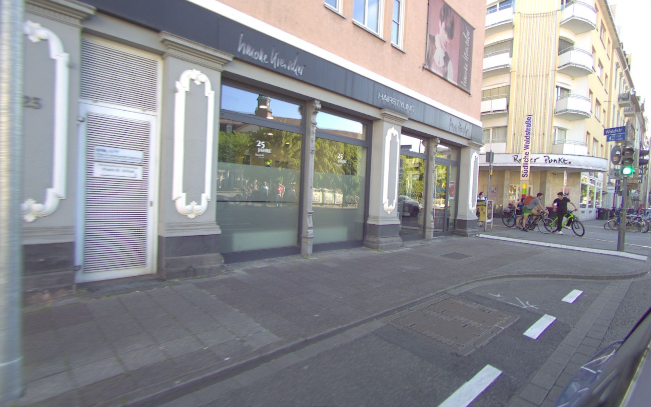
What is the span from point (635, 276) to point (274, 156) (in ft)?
34.3

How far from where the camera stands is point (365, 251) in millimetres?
7353

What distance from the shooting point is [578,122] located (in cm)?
2511

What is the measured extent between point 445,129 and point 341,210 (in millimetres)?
4782

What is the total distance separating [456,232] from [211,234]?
809cm

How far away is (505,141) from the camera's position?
24.2m

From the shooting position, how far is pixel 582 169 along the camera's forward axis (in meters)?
24.4

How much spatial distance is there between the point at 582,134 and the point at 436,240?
22952 mm

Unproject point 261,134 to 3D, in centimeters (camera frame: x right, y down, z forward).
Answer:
(-194, -206, 1101)

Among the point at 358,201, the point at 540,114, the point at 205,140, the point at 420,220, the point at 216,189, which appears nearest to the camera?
the point at 216,189

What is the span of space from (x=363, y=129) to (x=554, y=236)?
9.06 meters

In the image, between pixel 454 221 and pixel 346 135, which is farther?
pixel 454 221

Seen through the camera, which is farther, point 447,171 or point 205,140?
point 205,140

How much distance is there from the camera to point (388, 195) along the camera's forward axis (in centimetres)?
824

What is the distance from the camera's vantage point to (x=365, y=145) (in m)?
8.41

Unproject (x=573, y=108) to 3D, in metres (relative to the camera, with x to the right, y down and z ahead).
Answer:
(17.36, -6.02, 23.20)

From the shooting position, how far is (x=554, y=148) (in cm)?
2418

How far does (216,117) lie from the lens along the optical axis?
5.78 metres

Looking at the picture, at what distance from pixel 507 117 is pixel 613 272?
2133 cm

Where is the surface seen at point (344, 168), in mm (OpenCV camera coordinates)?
(580, -735, 8161)

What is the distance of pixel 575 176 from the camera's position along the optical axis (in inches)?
992

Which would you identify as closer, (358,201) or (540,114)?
(358,201)

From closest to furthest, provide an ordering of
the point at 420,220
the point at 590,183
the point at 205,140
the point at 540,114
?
1. the point at 420,220
2. the point at 205,140
3. the point at 540,114
4. the point at 590,183
